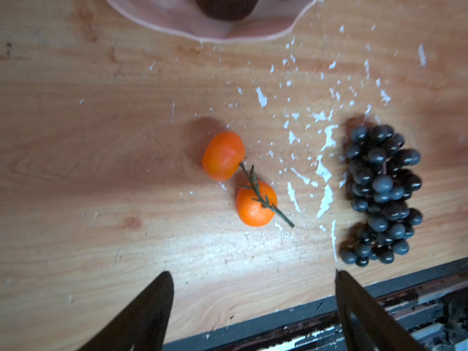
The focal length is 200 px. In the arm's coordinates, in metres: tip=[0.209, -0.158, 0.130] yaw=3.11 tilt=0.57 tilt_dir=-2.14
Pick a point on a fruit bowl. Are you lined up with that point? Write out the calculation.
Fruit bowl: at (270, 17)
Going straight down, the gripper lands at: (216, 222)
Offset right in the picture: about 0.038 m
Offset up in the picture: about 0.175 m
Picture right, in the arm's axes = (cos(yaw), sin(yaw)) = (cos(3.11), sin(3.11)) = (-1.000, 0.032)
Picture up, in the arm's axes = (-sin(yaw), cos(yaw)) = (-0.032, -1.000)
Move = offset right * picture right + offset up * picture up = 0.038 * (-1.000, 0.032) + 0.175 * (-0.032, -1.000) = (-0.044, -0.174) m
Goal = tip + move = (0.209, -0.158) + (-0.044, -0.174) = (0.165, -0.332) m
Distance to move = sqrt((-0.044)^2 + (-0.174)^2) = 0.179 m
Lined up (within 0.02 m)? 0.179 >= 0.02, so no
